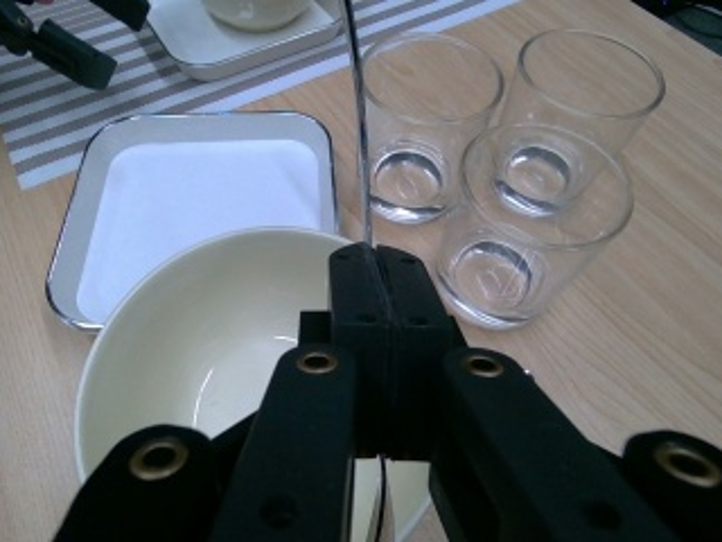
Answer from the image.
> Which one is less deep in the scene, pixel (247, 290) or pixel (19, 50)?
Pixel (247, 290).
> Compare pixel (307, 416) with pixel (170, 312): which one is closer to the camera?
Pixel (307, 416).
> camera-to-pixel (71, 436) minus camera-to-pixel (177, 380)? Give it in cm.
About 3.1 cm.
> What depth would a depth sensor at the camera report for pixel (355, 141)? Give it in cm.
About 33.7 cm.
